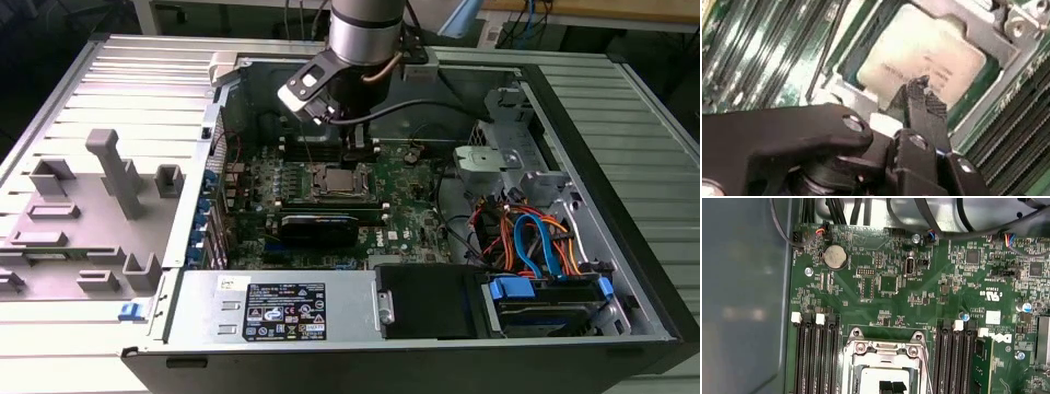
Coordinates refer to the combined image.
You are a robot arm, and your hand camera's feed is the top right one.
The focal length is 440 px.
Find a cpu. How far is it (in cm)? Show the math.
Location: (913, 54)
Endpoints: (881, 35), (962, 95)
Apparent span = √((962 - 881)² + (95 - 35)²) = 101 px
Physical span ≈ 4.2 cm
Depth = focal length × physical span / apparent span = 440 × 4.2 / 101 = 18.3 cm
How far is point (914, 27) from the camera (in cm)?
17.1
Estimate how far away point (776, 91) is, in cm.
18.9
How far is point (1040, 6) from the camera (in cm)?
17.6
